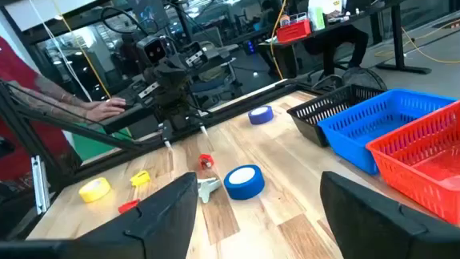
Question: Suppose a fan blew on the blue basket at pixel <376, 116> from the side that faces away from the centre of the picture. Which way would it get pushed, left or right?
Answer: Left

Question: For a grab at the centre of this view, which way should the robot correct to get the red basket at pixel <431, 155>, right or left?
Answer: Right

